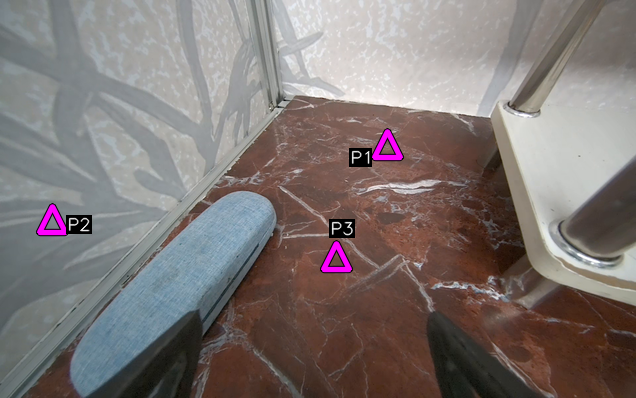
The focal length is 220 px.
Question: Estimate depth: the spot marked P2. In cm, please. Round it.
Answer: 21 cm

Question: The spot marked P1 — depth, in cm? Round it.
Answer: 31 cm

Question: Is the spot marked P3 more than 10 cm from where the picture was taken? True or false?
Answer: True

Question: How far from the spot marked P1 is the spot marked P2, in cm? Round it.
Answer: 37 cm

